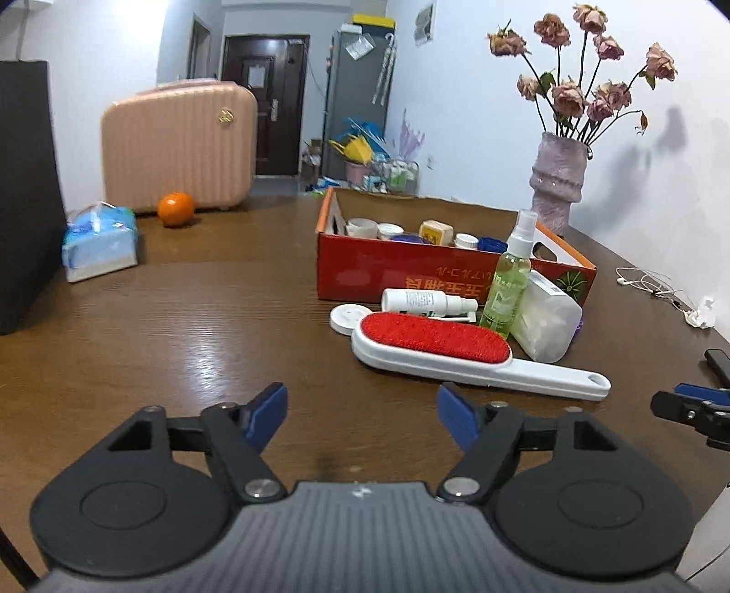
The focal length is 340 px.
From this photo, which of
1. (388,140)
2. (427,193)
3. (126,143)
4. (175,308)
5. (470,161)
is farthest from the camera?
(388,140)

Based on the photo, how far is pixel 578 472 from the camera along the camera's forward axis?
54 mm

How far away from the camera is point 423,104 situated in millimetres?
1964

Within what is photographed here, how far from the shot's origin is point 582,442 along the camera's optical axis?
7.5cm

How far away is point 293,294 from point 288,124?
15.119ft

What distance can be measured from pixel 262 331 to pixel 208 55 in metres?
4.389

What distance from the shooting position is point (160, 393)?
210 millimetres

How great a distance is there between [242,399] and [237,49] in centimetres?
497.1

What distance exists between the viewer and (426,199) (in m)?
0.510

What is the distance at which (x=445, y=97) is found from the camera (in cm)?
165.6

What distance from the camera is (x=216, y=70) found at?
11.209 feet

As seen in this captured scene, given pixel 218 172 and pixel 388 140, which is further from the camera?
pixel 388 140

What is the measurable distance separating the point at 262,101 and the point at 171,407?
4.796m

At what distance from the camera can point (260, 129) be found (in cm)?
408.4

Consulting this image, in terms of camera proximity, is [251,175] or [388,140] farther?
[388,140]

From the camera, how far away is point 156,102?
1.407ft

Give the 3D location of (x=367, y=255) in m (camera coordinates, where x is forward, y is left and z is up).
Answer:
(0.318, -0.004, 0.046)

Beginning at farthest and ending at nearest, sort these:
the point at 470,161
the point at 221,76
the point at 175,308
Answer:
the point at 221,76, the point at 470,161, the point at 175,308

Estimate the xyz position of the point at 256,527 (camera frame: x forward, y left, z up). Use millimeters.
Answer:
(46, 18, -37)

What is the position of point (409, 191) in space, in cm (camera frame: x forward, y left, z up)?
(216.4, -30.9, 75.2)

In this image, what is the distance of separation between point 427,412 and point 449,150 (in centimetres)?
176.9

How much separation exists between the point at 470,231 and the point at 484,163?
1.041m
